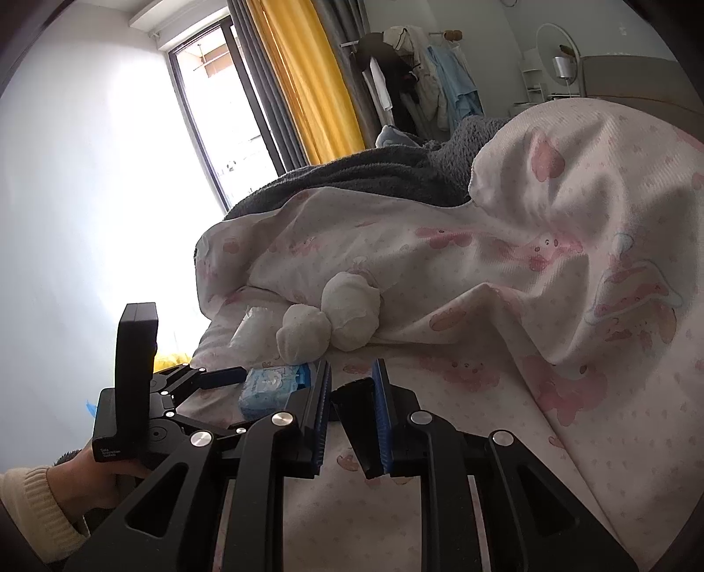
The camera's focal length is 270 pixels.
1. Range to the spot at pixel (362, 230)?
It's about 29.7cm away.
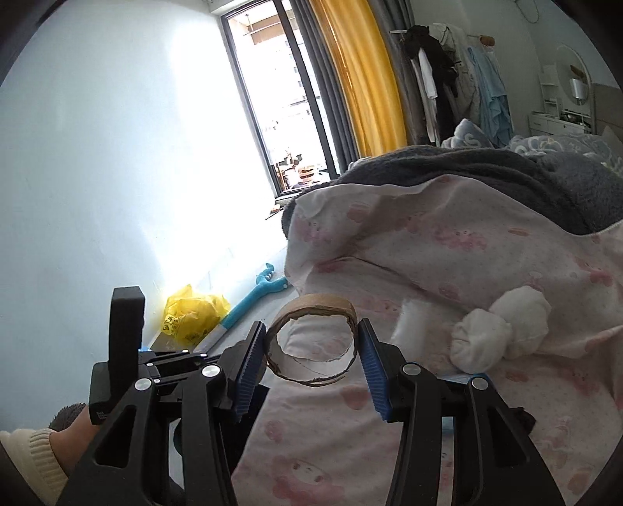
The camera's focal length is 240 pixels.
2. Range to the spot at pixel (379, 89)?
It's about 143.9cm away.
